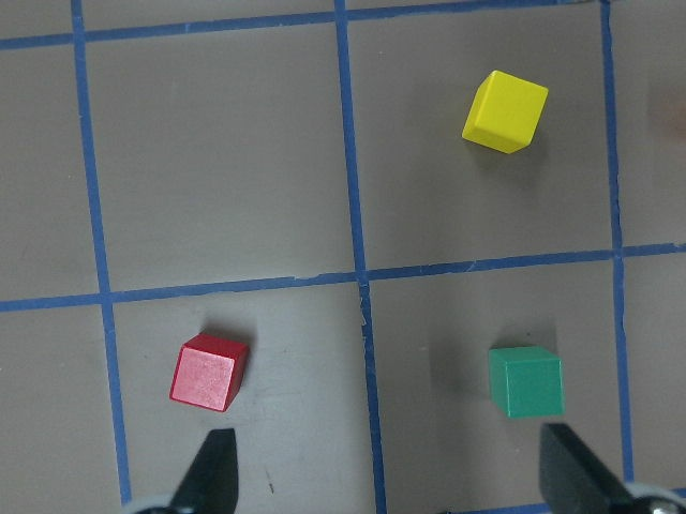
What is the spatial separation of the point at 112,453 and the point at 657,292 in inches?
20.84

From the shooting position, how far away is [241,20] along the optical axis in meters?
0.445

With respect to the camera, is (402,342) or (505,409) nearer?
(505,409)

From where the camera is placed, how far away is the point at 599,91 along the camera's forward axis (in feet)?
1.487

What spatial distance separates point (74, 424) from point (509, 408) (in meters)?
0.392

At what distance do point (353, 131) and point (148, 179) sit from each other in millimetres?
191

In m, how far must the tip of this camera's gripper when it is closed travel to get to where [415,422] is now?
0.323

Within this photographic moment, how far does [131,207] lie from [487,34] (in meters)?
0.358

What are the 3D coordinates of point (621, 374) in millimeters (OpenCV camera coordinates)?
(258, 108, 465)

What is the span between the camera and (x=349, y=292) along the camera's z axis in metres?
0.458

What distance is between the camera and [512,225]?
1.500ft

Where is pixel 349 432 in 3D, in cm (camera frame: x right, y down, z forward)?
(0.4, 16.2, 46.4)

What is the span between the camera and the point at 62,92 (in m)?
0.446

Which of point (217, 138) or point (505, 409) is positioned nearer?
point (505, 409)

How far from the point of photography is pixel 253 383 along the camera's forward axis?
46.1 cm

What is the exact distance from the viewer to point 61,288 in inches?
17.87

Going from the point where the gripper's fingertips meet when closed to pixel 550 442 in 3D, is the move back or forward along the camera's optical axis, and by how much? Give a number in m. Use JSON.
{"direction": "back", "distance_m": 0.023}

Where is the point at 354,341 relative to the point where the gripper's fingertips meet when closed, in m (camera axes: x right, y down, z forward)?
(-0.005, 0.019, 0.300)

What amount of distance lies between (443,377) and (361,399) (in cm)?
7.9

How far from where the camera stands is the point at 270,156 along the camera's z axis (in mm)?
452

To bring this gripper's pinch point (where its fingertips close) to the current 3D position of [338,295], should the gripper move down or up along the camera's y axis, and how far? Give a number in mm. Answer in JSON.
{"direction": "up", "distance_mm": 24}

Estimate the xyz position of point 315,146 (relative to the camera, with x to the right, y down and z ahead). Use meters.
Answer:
(-0.027, -0.103, 0.452)

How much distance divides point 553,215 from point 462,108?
5.09 inches

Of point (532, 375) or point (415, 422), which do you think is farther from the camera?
point (415, 422)

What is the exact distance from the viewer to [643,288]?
46.2 cm
